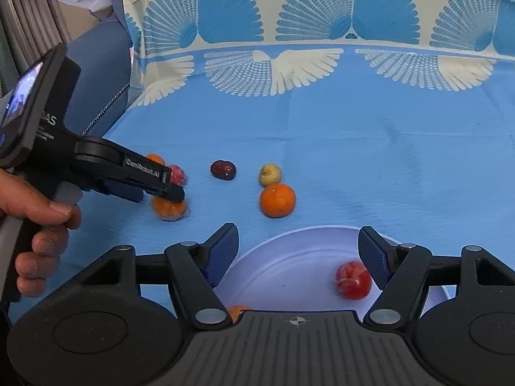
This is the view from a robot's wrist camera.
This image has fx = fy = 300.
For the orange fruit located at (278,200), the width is 37 millimeters.
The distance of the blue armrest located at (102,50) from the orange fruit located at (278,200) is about 473 millimeters.
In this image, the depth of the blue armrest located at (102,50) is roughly 458 millimeters.
